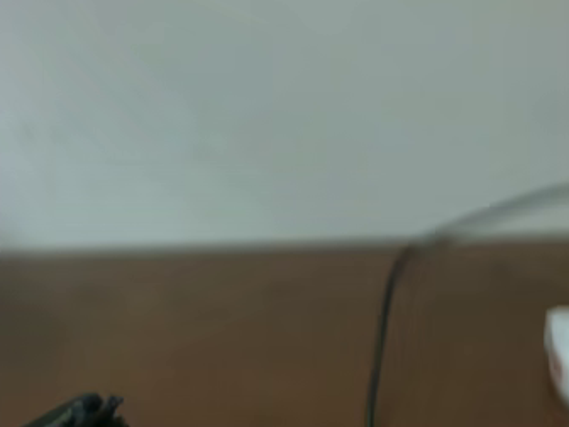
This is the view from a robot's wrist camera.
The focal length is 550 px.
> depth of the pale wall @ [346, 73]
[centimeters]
~58.0 cm
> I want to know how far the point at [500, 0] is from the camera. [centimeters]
~53.2 cm
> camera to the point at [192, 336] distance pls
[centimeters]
~50.4 cm
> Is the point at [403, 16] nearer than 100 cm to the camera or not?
Yep
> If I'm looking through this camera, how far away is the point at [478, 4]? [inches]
~21.1 in
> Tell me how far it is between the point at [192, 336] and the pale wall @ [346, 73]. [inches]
~12.0 in
